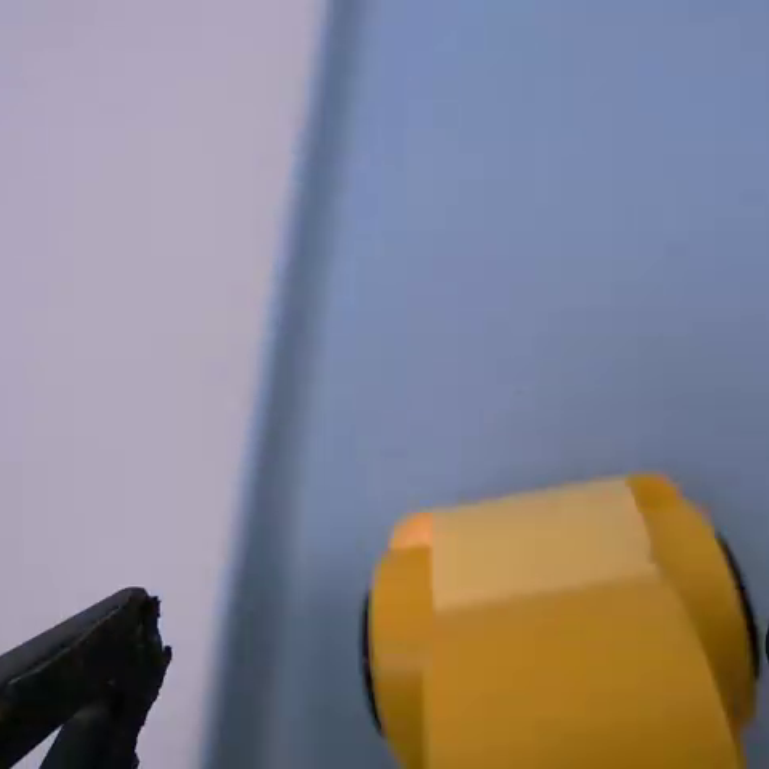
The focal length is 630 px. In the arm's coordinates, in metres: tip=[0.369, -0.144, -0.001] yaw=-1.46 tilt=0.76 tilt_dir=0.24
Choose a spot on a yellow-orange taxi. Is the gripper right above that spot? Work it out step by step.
Yellow-orange taxi: at (569, 675)
Where the gripper would land: (464, 622)
Gap right in the picture ≈ 0.015 m
Gap up in the picture ≈ -0.006 m
Picture right, in the arm's axes = (cos(yaw), sin(yaw)) = (cos(-1.46), sin(-1.46)) = (0.111, -0.994)
Picture up, in the arm's axes = (-sin(yaw), cos(yaw)) = (0.994, 0.111)
Move = gap right · picture right + gap up · picture up = 0.015 · (0.111, -0.994) + (-0.006) · (0.994, 0.111) = (-0.004, -0.016) m
Goal = tip + move = (0.369, -0.144) + (-0.004, -0.016) = (0.365, -0.160) m
Length of the move = √((-0.004)² + (-0.016)²) = 0.016 m
Lined up (within 0.02 m)? 0.016 < 0.02, so yes
